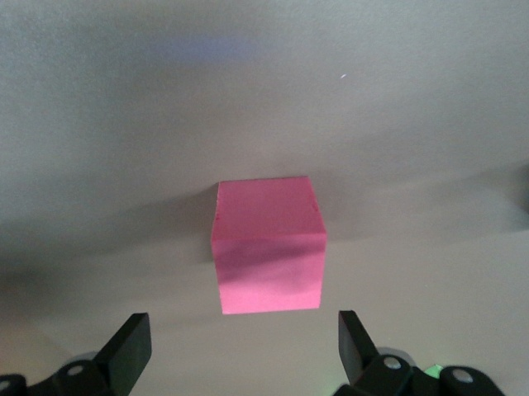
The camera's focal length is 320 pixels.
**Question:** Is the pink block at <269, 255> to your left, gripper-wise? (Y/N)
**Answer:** N.

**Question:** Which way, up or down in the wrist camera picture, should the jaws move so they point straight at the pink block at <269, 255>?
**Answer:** Up.

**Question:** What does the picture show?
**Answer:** It shows a pink block on a plain grey surface, with a robot gripper's two black fingers at the bottom edge.

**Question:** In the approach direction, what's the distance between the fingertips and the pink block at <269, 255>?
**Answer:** Around 0.006 m.

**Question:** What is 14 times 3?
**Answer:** 14 times 3 is 42.

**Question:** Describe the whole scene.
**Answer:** A bright pink block sits on a plain, pale grey surface with soft shadows around it. Two black gripper fingers reach in from the bottom corners, one on each side. A small patch of green shows near the right finger.

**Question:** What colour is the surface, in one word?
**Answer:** Grey

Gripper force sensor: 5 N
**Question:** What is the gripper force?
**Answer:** The gripper force reads 5 N.

